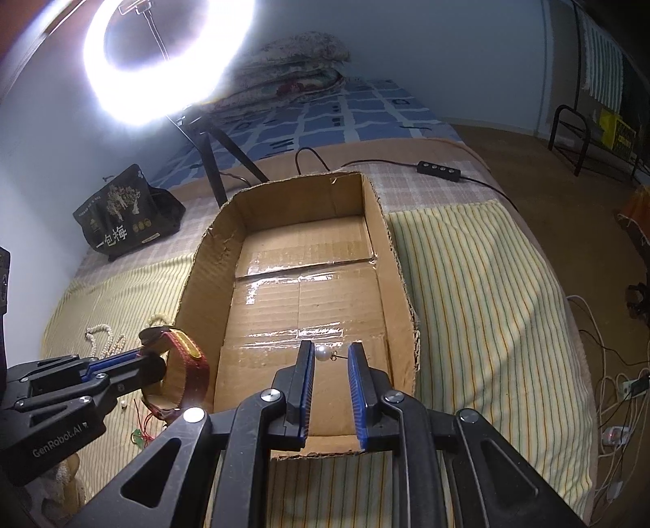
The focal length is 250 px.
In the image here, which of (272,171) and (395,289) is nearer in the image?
(395,289)

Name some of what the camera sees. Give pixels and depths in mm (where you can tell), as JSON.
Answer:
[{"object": "box", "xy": [390, 252], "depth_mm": 186}, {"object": "ring light", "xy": [163, 52]}, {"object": "inline controller", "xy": [440, 168], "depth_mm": 327}, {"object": "small pearl earring", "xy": [323, 352]}]

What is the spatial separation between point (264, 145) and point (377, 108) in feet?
1.28

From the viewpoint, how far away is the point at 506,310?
19.0 centimetres

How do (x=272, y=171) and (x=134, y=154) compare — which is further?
(x=134, y=154)

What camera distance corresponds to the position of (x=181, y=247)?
0.35 meters

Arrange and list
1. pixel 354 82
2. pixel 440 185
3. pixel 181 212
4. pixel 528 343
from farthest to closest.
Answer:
1. pixel 354 82
2. pixel 181 212
3. pixel 440 185
4. pixel 528 343

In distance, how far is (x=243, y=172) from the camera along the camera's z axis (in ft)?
1.50

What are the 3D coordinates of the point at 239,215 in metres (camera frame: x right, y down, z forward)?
(-0.109, -0.083, 0.292)

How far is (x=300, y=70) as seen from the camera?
0.71 metres

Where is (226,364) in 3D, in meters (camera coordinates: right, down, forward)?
(-0.094, 0.077, 0.211)

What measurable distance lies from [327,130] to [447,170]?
38.0 cm

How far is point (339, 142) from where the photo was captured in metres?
0.49

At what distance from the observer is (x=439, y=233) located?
258 millimetres

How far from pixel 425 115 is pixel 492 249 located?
0.57 meters

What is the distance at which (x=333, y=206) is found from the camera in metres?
0.29

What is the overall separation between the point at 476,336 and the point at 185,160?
94.4cm

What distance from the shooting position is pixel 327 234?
0.28 meters
